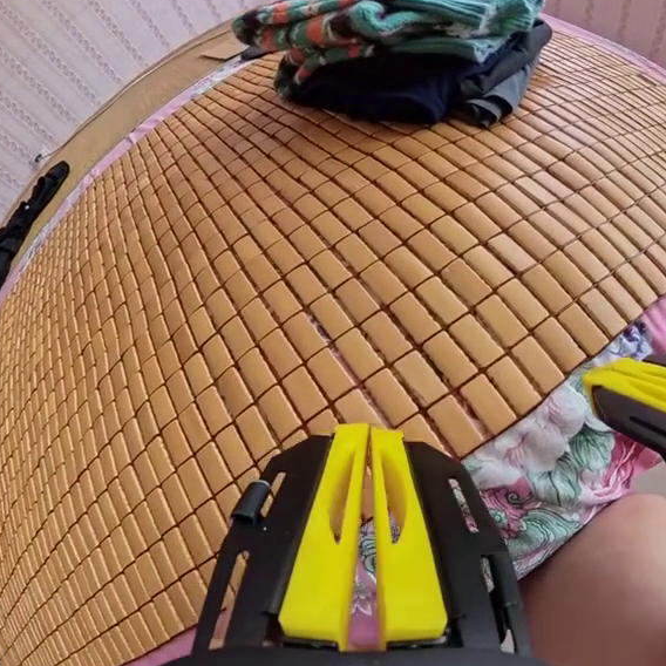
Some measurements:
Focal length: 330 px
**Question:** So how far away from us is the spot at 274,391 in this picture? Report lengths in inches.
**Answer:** 10.3

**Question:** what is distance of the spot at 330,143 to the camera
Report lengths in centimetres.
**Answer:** 38.9

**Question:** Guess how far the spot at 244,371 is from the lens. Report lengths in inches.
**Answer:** 11.0

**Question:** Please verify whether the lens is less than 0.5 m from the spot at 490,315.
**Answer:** yes

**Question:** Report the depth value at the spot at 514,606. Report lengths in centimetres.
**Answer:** 4.6

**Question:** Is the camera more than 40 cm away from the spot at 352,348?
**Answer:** no

